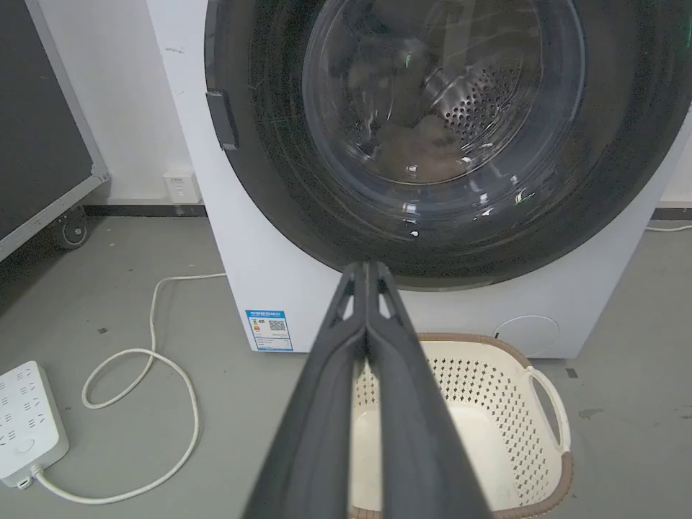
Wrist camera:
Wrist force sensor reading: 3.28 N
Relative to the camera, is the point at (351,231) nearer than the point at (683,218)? Yes.
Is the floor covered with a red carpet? No, the floor is bare and grey.
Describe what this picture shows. A dark gripper points toward a white front-loading washing machine with a cream basket on the grey floor in front of it and a white power strip to the left.
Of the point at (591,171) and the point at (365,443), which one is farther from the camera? The point at (365,443), I'd say.
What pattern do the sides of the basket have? The sides of the basket are covered in rows of small holes.
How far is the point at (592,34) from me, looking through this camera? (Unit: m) The depth is 0.307 m.
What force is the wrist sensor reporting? 3.28 N
